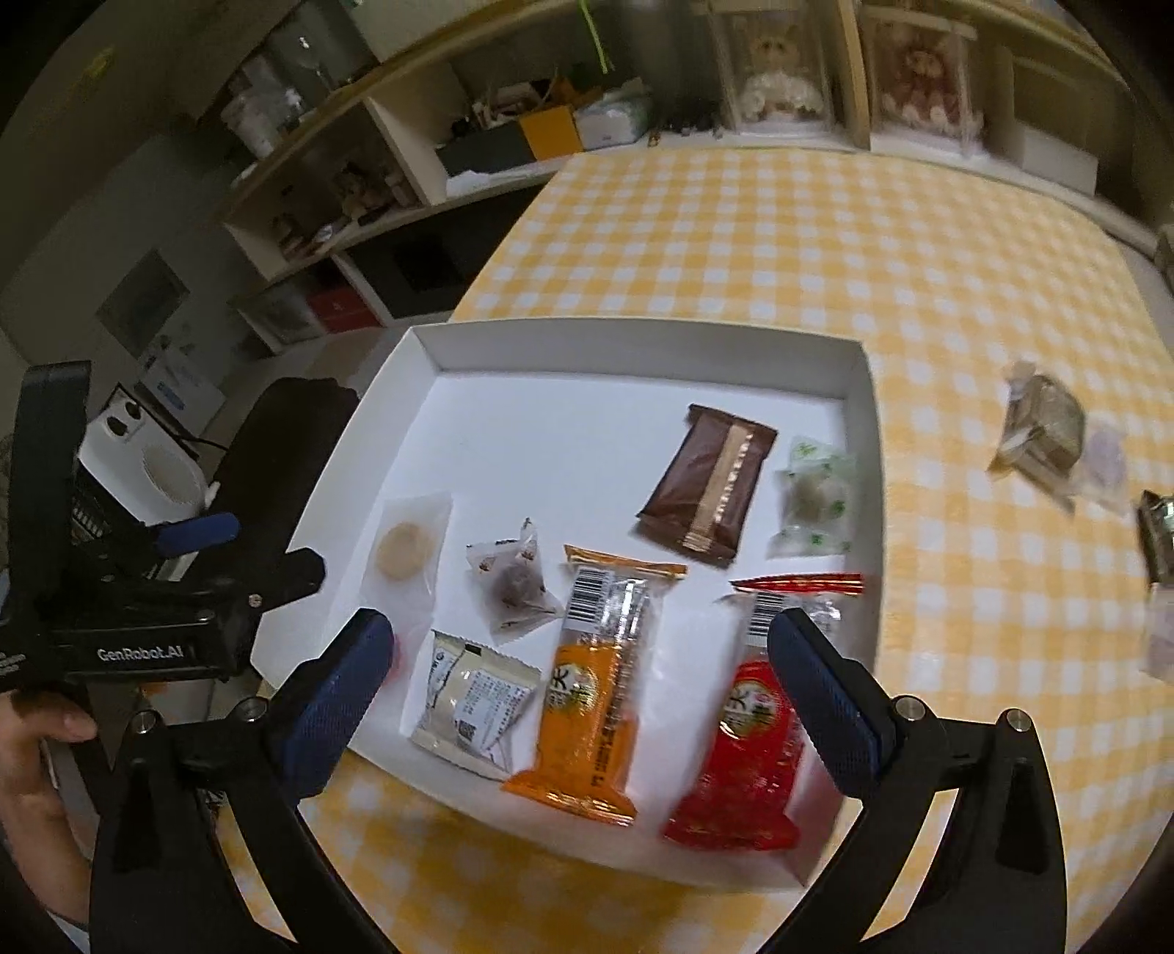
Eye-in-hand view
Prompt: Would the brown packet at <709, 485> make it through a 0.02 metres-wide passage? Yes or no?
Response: no

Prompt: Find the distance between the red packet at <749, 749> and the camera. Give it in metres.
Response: 0.151 metres

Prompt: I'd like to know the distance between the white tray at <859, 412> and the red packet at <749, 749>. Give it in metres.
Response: 0.181 metres

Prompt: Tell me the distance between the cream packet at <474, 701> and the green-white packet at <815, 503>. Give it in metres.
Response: 0.194 metres

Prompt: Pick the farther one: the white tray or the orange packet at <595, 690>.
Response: the white tray

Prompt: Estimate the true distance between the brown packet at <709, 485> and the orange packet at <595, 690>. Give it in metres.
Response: 0.119 metres

